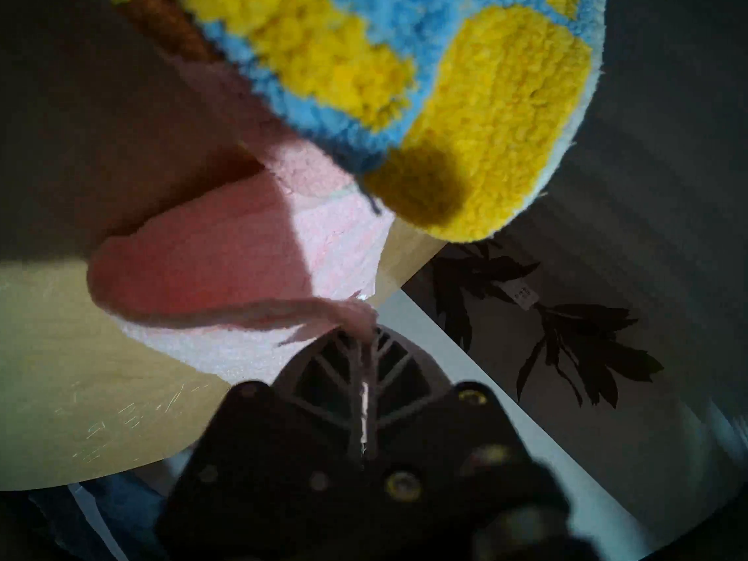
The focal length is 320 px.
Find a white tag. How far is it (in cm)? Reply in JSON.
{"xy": [519, 290], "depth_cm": 113.8}
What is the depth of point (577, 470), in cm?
68.9
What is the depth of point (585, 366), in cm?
103.4
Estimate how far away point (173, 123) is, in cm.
8.9
